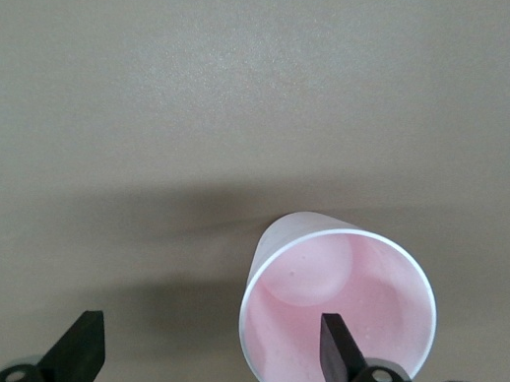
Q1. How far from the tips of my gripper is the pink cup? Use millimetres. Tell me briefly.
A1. The distance separating the pink cup from the fingertips is 83 mm.

